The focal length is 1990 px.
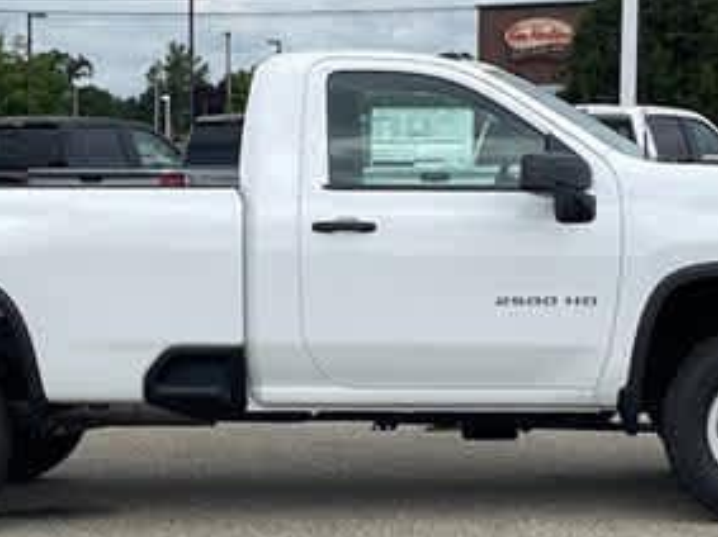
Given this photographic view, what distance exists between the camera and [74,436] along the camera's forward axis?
34.6 ft

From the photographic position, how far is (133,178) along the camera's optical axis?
8.96m

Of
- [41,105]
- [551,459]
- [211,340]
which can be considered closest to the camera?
[211,340]

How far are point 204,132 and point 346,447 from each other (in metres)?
10.8

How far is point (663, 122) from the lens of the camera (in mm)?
18996

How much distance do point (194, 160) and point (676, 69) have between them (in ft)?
134

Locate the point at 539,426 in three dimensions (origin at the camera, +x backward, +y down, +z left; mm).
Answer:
(-8933, 713, -810)

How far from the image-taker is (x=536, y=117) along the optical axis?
8.84m

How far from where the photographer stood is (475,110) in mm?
8909

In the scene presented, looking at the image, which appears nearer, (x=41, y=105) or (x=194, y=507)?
(x=194, y=507)

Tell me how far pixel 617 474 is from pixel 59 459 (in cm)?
296

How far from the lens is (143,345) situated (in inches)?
344

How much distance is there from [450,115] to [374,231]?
2.17 feet

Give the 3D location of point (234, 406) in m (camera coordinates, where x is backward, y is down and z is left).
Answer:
(-8.79, 0.61, 0.55)

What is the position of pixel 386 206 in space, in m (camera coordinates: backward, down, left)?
(-8.72, -0.27, -0.12)

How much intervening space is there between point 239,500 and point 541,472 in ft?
5.62

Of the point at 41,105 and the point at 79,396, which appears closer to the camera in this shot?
the point at 79,396

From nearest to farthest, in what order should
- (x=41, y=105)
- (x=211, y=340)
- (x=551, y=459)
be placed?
1. (x=211, y=340)
2. (x=551, y=459)
3. (x=41, y=105)

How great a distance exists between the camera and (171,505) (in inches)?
381

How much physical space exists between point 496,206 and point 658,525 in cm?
162

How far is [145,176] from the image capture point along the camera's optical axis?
8962 millimetres

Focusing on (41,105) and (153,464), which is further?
(41,105)

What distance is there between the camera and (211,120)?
21964 millimetres
